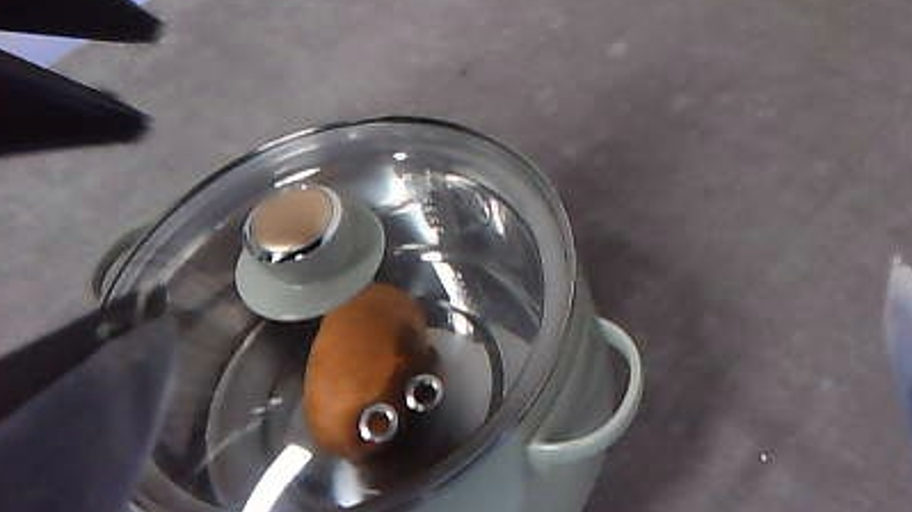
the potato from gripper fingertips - 15.3 inches
